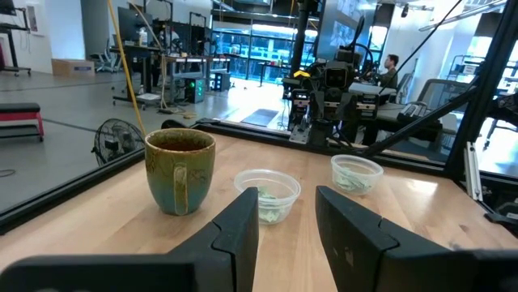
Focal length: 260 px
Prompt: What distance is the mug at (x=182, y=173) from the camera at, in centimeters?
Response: 34.2 cm

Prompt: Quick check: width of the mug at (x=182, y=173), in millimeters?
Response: 90 mm

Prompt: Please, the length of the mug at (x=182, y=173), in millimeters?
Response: 137 mm

